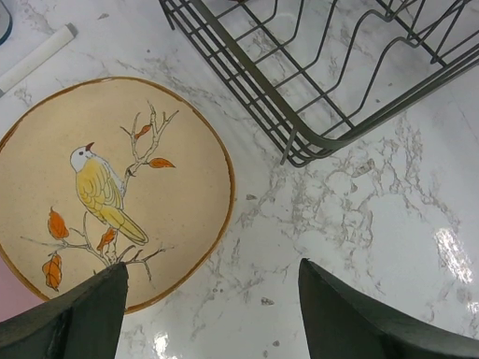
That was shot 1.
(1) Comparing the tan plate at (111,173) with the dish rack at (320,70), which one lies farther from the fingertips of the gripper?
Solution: The dish rack
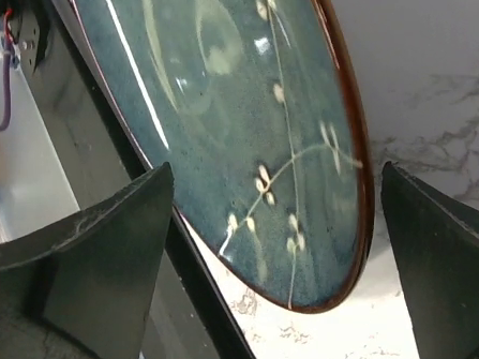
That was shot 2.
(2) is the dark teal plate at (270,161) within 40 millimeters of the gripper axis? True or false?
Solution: True
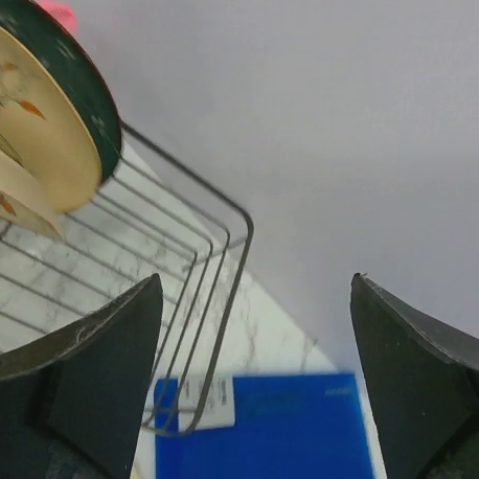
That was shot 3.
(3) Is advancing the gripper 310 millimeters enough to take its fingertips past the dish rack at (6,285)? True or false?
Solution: True
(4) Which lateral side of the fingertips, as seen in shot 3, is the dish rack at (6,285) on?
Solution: Left
